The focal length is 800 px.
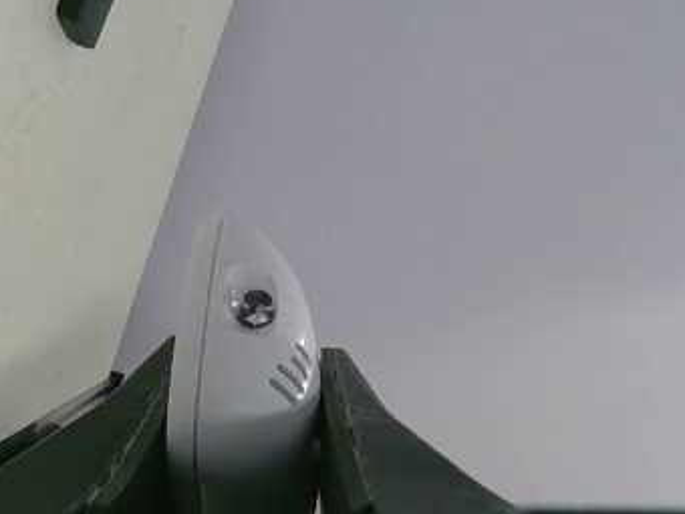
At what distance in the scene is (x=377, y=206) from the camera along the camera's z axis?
33.26 inches

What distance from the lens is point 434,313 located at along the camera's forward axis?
2.780 feet

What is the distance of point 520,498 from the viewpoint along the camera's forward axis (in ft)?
2.793

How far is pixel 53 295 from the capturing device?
20.12 inches

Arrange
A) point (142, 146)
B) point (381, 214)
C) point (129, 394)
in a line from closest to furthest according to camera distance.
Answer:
point (129, 394) → point (142, 146) → point (381, 214)

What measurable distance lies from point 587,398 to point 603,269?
0.138 m

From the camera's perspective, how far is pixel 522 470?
852 mm

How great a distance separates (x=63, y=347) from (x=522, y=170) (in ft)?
1.671

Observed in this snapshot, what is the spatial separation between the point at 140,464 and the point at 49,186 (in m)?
0.378

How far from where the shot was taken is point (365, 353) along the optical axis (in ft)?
2.764

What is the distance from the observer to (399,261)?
84.6 centimetres

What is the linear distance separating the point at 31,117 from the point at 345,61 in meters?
0.514

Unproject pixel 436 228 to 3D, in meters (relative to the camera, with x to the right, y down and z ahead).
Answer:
(0.097, -0.029, 0.848)

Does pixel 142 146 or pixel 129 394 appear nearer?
pixel 129 394

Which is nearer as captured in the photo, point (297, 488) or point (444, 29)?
point (297, 488)

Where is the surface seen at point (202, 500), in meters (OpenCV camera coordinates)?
(-0.019, 0.032, 0.104)

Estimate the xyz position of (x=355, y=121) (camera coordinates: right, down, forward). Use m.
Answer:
(0.013, -0.142, 0.845)

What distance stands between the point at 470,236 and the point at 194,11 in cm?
37.5

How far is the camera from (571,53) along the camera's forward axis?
33.81 inches

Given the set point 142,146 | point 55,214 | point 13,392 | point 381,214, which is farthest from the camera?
point 381,214

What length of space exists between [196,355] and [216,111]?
0.755m

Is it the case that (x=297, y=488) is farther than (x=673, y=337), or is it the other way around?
(x=673, y=337)

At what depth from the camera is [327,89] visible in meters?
0.843
